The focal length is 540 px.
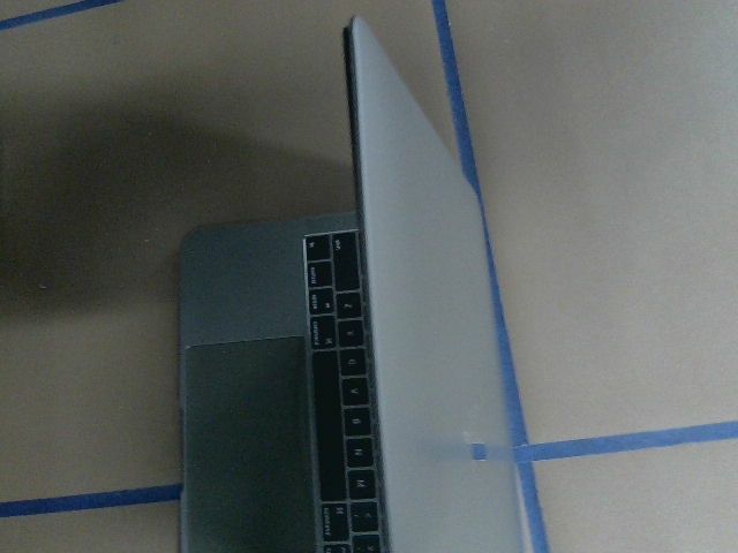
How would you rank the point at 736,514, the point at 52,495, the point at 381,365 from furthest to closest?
the point at 52,495
the point at 736,514
the point at 381,365

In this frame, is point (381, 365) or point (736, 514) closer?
point (381, 365)

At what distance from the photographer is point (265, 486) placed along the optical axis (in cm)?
34.7

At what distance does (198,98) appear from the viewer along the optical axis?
42.0 centimetres

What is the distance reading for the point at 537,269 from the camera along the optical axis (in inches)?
14.00

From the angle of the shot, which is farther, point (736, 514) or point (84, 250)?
point (84, 250)

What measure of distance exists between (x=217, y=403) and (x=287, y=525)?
3.61 inches

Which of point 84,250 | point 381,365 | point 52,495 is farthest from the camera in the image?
point 84,250

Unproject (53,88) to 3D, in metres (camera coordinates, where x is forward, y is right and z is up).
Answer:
(0.442, -0.262, 0.159)

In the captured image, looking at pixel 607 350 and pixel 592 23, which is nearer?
pixel 607 350

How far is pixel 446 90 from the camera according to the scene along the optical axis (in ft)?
1.284

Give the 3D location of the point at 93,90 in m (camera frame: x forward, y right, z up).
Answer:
(0.436, -0.224, 0.154)

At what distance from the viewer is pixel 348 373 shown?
353mm

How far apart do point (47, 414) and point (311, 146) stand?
272mm

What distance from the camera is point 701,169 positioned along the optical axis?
354 mm

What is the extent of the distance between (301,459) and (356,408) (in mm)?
49

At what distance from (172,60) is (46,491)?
0.337 meters

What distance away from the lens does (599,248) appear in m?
0.353

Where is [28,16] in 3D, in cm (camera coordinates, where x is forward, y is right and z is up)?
(46.2, -29.6, 22.9)

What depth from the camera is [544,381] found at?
0.341m

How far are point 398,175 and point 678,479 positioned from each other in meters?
0.265

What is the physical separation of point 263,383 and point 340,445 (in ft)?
0.219

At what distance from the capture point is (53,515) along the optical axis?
0.369 m
